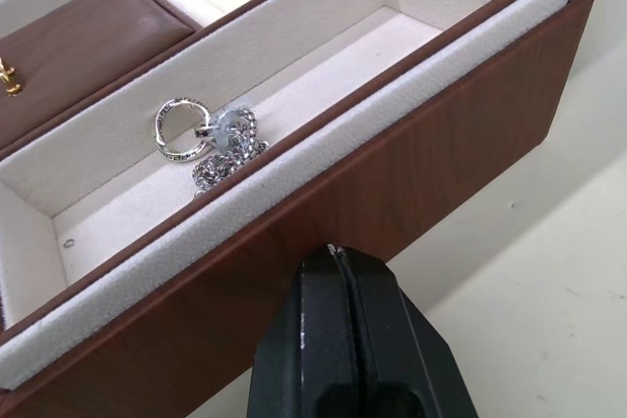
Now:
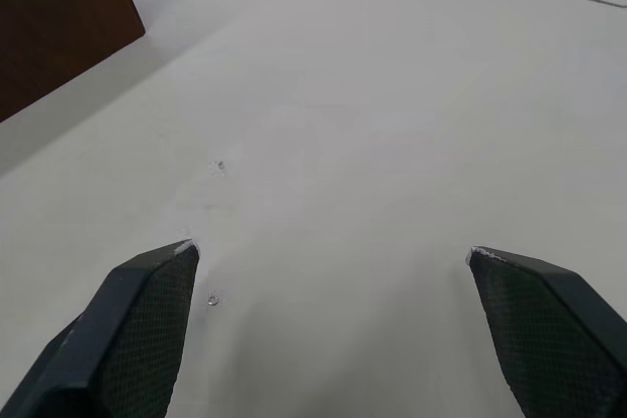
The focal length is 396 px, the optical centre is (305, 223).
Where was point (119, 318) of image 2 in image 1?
on the gripper
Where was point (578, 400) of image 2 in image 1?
on the gripper
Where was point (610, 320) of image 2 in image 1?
on the gripper
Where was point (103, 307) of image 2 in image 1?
on the gripper
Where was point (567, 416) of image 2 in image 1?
on the gripper
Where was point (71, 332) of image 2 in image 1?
on the gripper
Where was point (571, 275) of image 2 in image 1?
on the gripper
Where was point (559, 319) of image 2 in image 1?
on the gripper
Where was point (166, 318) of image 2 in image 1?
on the gripper
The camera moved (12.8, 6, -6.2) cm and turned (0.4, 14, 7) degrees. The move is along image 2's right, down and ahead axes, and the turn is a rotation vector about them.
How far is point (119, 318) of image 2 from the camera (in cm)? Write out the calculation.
Match in image 1: it moves with the camera, so can't triangulate
Estimated depth ≈ 6.1 cm
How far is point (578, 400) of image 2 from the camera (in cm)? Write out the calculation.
Match in image 1: it moves with the camera, so can't triangulate
Estimated depth ≈ 6.2 cm
